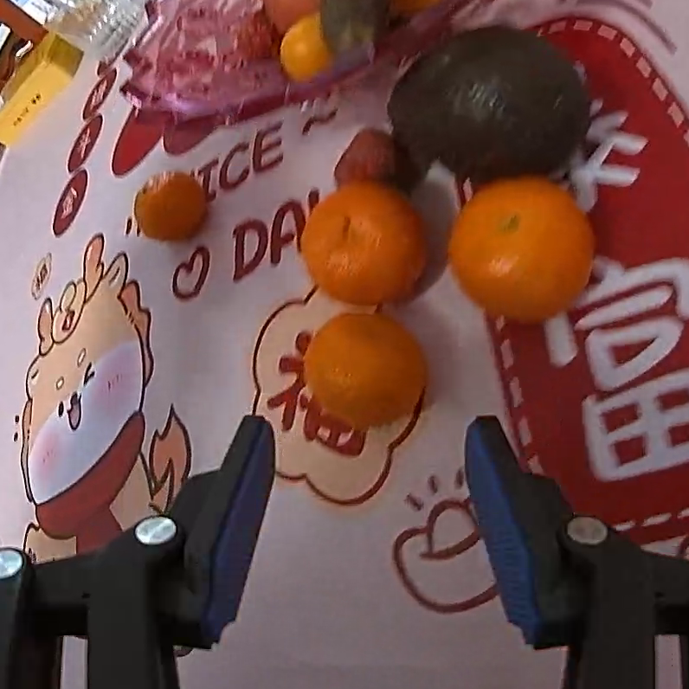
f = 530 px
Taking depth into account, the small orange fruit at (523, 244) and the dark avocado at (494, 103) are 2 inches apart.
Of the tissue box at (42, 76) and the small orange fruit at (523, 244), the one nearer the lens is the small orange fruit.
